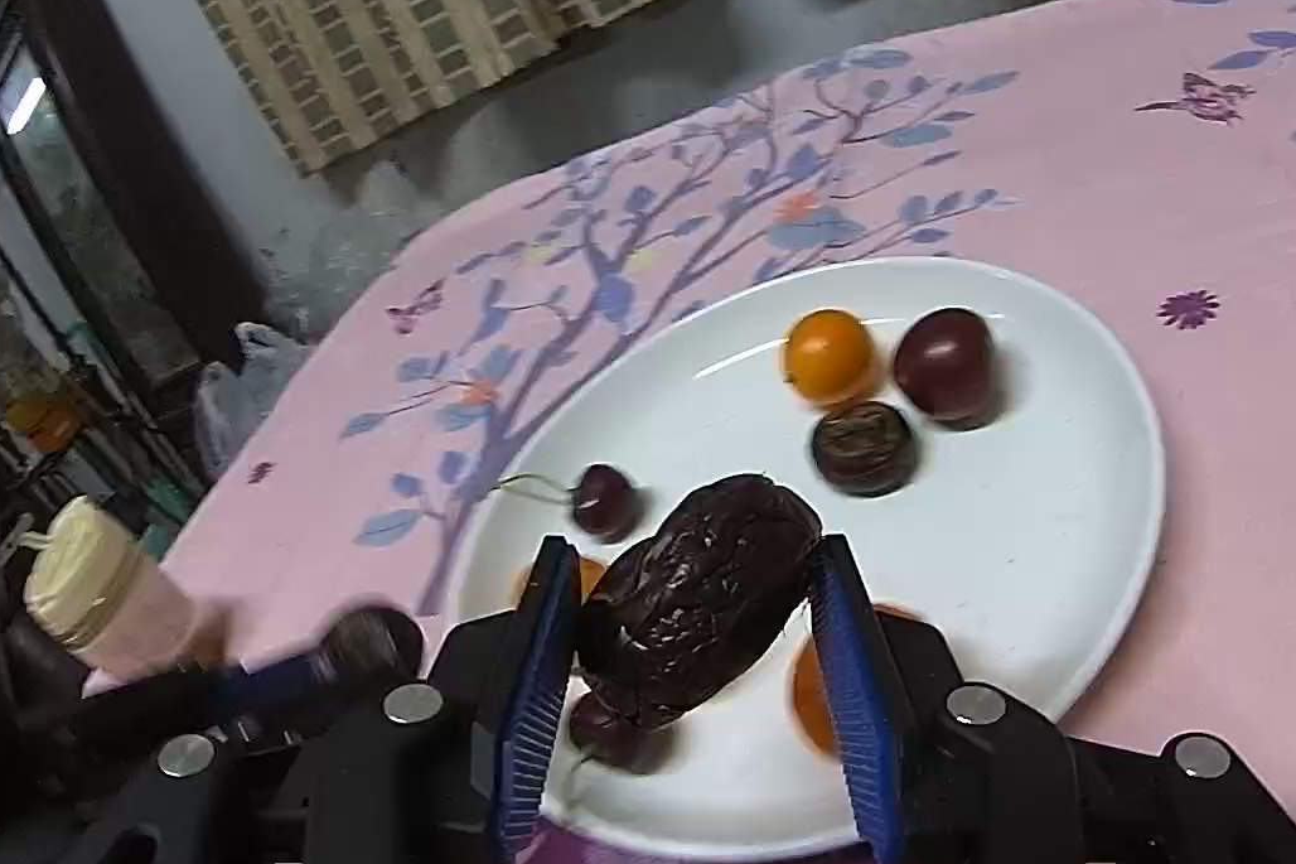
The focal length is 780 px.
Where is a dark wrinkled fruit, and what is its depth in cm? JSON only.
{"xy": [864, 450], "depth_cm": 26.2}
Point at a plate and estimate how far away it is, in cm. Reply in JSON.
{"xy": [1024, 525], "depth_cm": 22.7}
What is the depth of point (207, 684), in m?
0.19
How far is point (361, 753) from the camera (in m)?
0.07
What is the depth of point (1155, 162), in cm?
34.2
